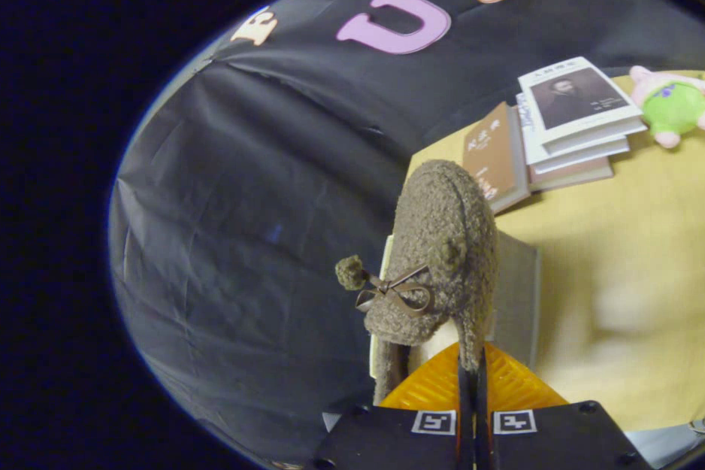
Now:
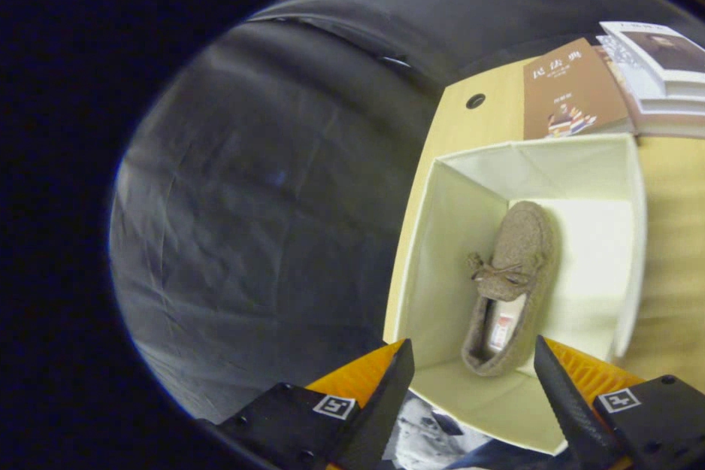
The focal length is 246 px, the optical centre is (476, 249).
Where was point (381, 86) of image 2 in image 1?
[359, 157]
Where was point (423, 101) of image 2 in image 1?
[396, 169]
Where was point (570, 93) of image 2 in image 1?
[486, 167]
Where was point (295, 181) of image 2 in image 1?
[297, 243]
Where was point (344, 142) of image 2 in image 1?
[334, 210]
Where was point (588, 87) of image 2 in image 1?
[497, 160]
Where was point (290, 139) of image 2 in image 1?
[290, 208]
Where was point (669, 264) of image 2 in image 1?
[562, 290]
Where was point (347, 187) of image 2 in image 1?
[339, 248]
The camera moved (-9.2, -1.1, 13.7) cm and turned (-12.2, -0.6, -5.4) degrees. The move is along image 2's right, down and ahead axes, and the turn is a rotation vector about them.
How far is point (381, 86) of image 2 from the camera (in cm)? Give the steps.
In image 1: (359, 157)
Lens distortion: too large to triangulate
Depth ≈ 57.3 cm
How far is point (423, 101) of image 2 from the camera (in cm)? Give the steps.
In image 1: (396, 169)
Lens distortion: too large to triangulate
Depth ≈ 70.3 cm
